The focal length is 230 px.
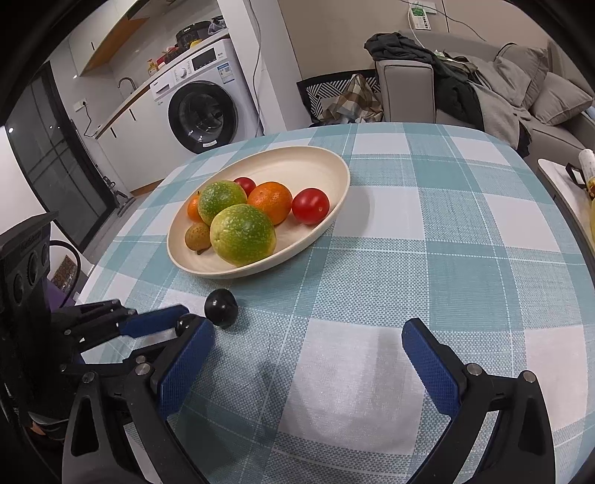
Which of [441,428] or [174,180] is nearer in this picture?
[441,428]

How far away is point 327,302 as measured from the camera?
0.153 meters

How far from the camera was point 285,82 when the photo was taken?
103.8 centimetres

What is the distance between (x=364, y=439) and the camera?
0.297ft

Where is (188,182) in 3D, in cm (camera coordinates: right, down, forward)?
(-22.3, -13.9, 37.2)

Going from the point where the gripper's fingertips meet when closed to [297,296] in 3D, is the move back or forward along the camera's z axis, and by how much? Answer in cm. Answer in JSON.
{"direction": "forward", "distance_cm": 3.3}

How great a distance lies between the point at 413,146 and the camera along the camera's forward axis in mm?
263

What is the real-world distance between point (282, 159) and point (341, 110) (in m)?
1.277

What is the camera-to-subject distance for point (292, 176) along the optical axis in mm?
261

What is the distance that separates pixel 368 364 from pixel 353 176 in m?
0.198

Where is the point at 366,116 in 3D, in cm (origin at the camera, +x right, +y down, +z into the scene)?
(37.0, -87.2, 118.7)

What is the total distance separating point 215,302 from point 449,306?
158mm

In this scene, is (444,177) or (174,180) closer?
(444,177)

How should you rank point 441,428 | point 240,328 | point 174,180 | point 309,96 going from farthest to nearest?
point 309,96 → point 174,180 → point 240,328 → point 441,428

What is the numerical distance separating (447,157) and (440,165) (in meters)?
0.026

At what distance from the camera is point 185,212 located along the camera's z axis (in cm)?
24.6

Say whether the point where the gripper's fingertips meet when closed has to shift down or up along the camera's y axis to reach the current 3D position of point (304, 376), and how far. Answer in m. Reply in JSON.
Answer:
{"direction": "down", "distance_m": 0.035}

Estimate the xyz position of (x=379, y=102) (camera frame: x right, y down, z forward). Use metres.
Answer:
(0.484, -1.028, 1.210)

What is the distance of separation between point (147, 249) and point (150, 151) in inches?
67.07

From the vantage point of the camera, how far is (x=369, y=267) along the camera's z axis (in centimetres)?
16.3

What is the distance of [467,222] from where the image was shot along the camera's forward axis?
0.540 ft

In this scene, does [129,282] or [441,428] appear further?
[129,282]

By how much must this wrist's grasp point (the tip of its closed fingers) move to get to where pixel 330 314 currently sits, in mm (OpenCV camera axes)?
(14, 1, 18)

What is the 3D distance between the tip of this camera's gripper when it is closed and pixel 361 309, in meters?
0.037

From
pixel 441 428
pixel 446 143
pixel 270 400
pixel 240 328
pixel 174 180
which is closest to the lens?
pixel 441 428

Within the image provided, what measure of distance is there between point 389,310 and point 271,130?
49.59 inches

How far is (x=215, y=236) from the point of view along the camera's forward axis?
159mm
